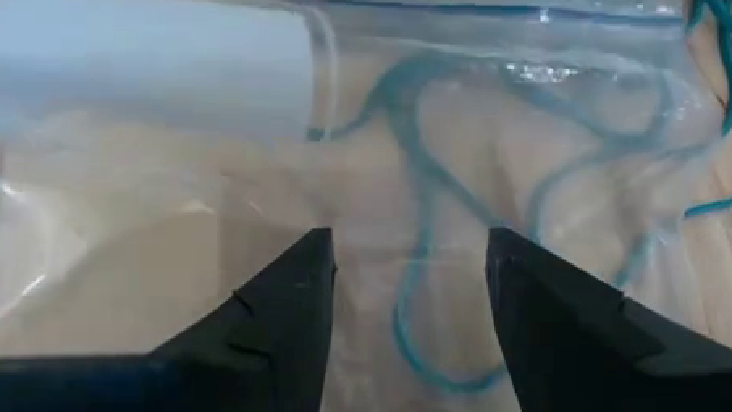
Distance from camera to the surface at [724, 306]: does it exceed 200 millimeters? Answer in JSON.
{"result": false}
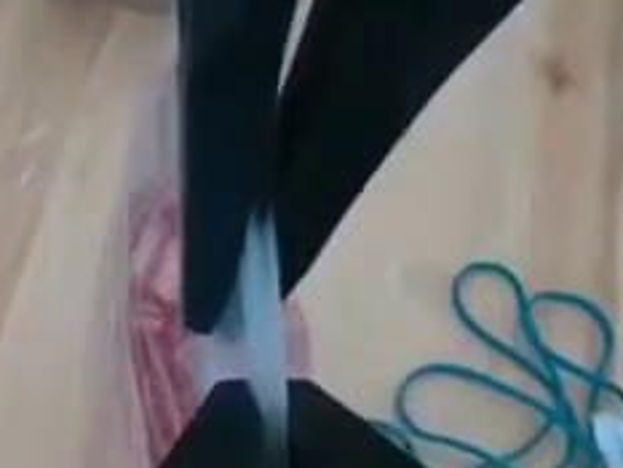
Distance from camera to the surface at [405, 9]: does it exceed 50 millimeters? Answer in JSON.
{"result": true}
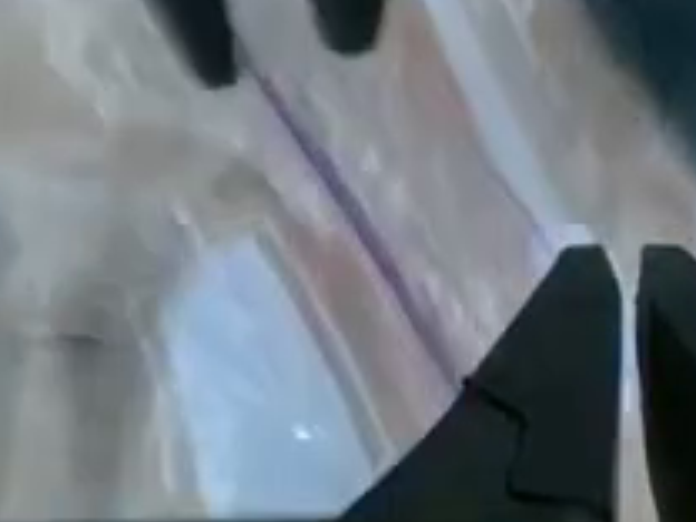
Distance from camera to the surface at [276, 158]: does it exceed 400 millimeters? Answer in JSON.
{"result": false}
